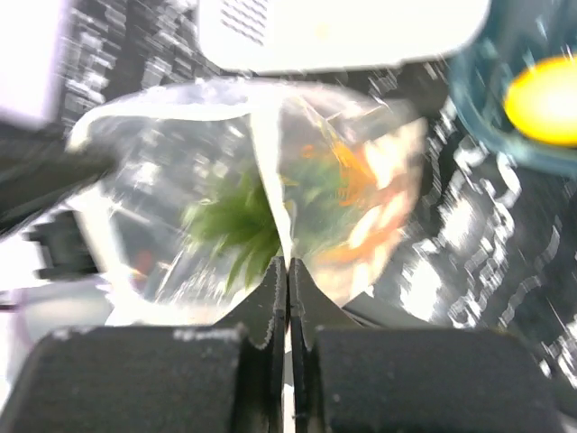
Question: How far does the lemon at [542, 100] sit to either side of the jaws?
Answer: 22.0 centimeters to the right or so.

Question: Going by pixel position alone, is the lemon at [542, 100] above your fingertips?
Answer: Yes.

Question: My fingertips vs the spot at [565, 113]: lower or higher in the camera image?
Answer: The fingertips are lower in the camera image.

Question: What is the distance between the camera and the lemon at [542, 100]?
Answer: Roughly 30.3 centimeters.

